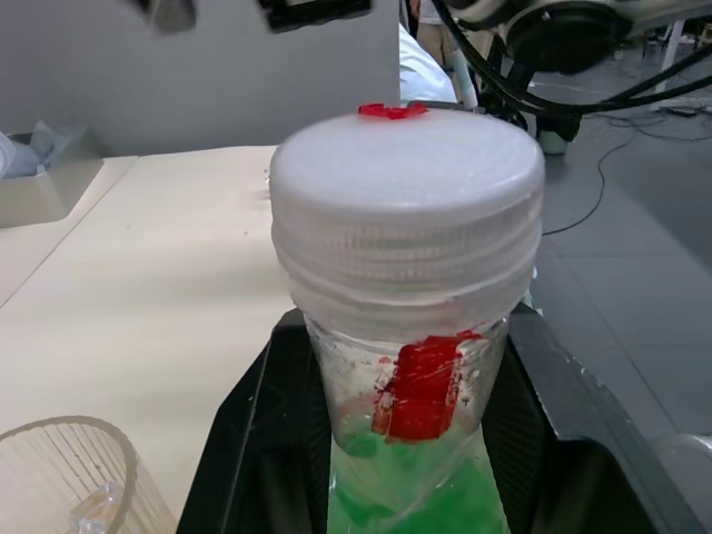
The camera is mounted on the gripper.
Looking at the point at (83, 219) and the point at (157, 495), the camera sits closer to the point at (157, 495).
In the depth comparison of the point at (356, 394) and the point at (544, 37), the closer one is the point at (356, 394).
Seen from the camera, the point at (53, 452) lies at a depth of 15.3 centimeters.
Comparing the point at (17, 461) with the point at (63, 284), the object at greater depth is the point at (63, 284).
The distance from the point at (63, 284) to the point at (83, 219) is 12.5 centimeters.
